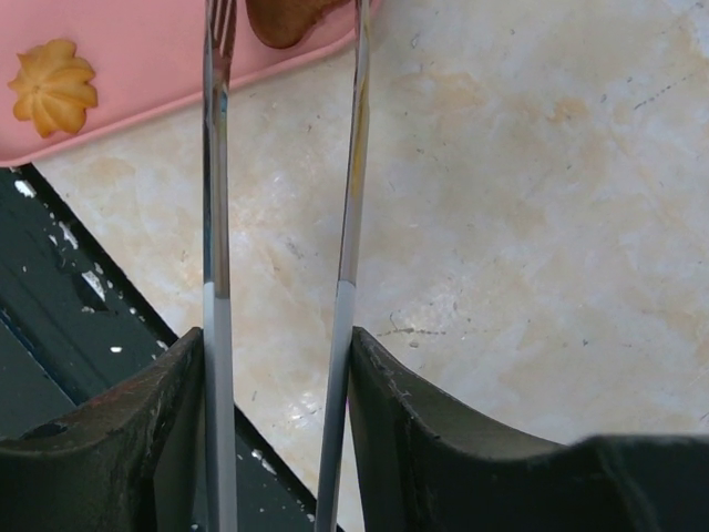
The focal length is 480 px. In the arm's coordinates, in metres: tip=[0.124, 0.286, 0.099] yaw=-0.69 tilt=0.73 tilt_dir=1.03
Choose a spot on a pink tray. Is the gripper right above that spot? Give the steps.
Pink tray: at (137, 38)
Where the gripper would land: (306, 285)
Gap right in the image ≈ -0.079 m
Gap up in the image ≈ 0.115 m
Image right, in the arm's axes = (cos(yaw), sin(yaw)) = (cos(-0.69), sin(-0.69)) = (0.771, -0.637)
Image up, in the arm's axes = (-sin(yaw), cos(yaw)) = (0.637, 0.771)
Move = gap right · image right + gap up · image up = -0.079 · (0.771, -0.637) + 0.115 · (0.637, 0.771) = (0.012, 0.139) m
New position = tip + move = (0.124, 0.286) + (0.012, 0.139) = (0.136, 0.425) m
Length of the move = √(0.012² + 0.139²) = 0.140 m
Lined up (within 0.02 m)? 0.140 ≥ 0.02, so no
